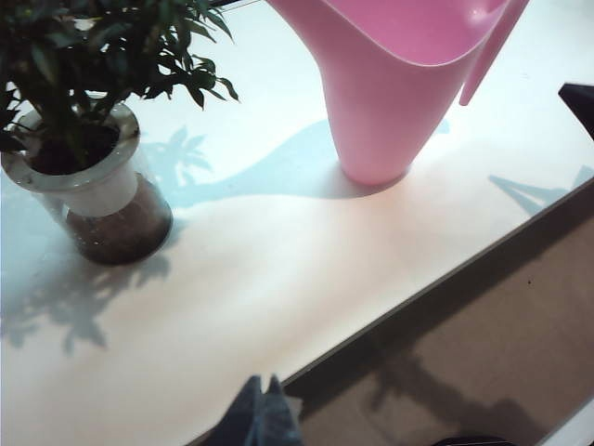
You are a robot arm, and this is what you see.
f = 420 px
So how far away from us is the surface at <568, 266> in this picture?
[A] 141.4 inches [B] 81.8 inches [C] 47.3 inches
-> C
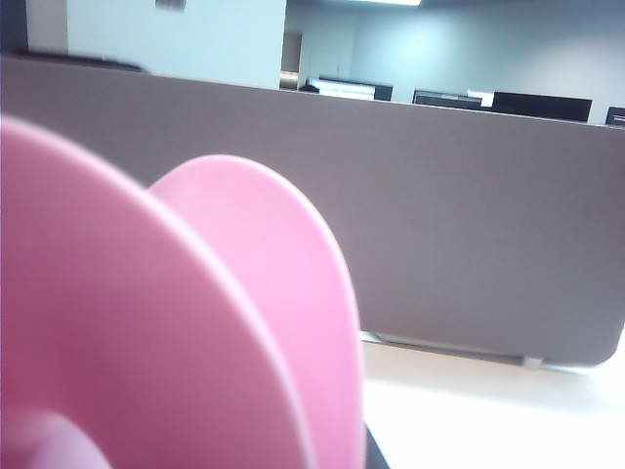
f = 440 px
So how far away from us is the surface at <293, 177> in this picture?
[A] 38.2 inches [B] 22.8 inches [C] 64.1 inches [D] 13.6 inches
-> B
